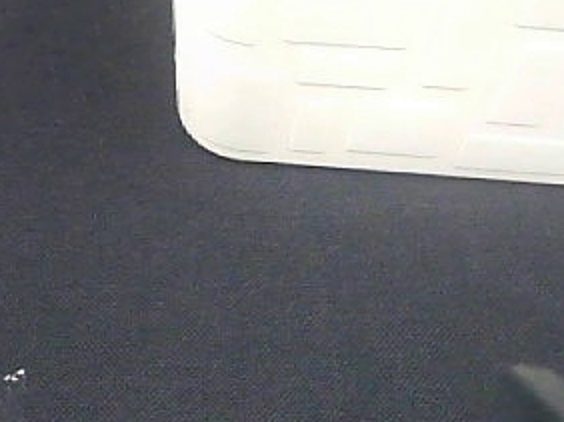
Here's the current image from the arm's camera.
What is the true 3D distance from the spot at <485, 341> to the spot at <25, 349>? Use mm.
About 181 millimetres
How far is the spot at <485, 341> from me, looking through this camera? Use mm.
About 409 millimetres
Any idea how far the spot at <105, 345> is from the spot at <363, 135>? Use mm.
About 141 millimetres
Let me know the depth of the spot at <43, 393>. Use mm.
About 368 millimetres
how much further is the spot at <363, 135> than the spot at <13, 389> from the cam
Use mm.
About 64 millimetres
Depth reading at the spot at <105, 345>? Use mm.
About 384 millimetres
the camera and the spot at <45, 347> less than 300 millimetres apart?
Nope
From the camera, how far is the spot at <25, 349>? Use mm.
About 378 millimetres
